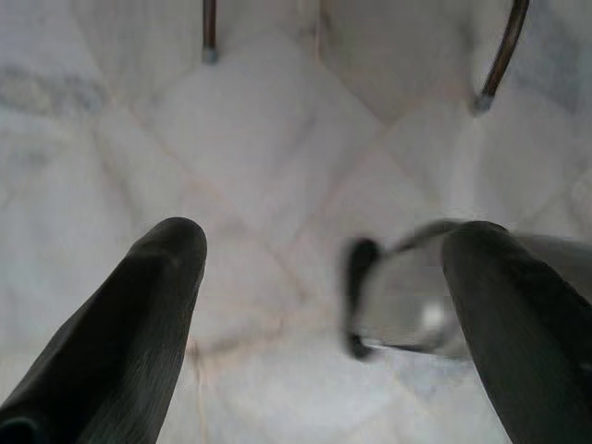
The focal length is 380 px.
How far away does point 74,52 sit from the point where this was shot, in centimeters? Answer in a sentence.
The camera sees point 74,52 at a depth of 63.1 cm.
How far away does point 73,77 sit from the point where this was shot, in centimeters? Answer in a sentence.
The camera sees point 73,77 at a depth of 63.0 cm.
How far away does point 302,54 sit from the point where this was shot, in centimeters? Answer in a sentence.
The camera sees point 302,54 at a depth of 61.5 cm.
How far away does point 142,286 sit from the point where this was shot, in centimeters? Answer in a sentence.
The camera sees point 142,286 at a depth of 6.9 cm.
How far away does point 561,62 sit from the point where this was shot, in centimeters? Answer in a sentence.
The camera sees point 561,62 at a depth of 59.8 cm.
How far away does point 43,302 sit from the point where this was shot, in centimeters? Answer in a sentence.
The camera sees point 43,302 at a depth of 63.2 cm.
